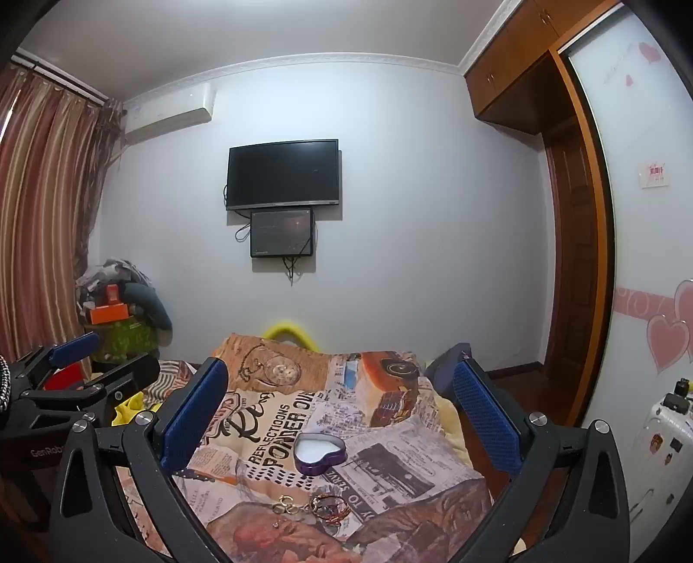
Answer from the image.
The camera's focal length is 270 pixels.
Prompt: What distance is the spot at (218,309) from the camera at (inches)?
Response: 66.8

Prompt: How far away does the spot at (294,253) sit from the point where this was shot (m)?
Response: 1.590

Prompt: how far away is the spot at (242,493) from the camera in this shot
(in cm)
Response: 29.9

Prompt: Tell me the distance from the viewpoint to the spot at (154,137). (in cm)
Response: 155.1

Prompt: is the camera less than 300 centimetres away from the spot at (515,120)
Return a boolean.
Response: True

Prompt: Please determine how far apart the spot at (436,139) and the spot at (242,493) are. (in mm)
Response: 2043

